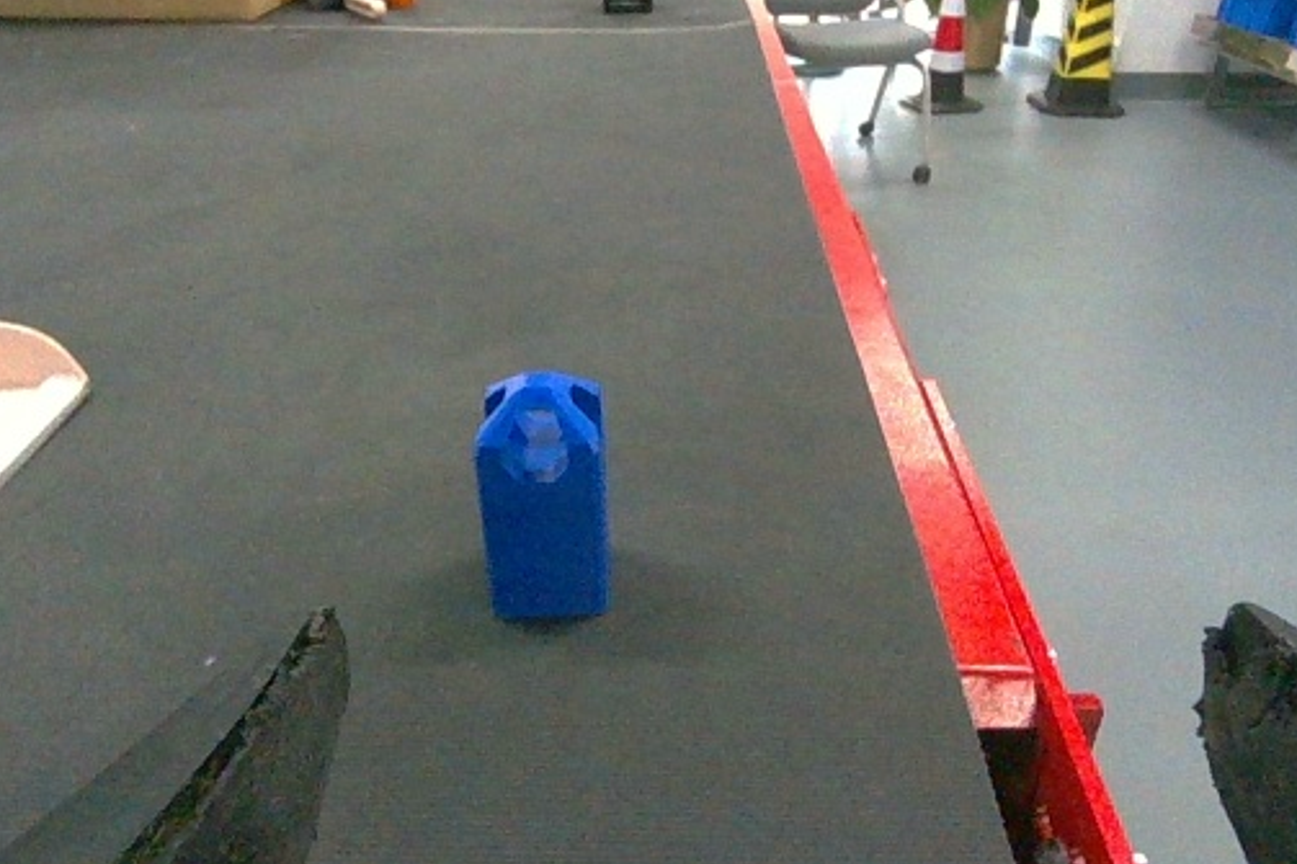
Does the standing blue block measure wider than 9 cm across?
no

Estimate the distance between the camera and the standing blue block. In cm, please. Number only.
37.9

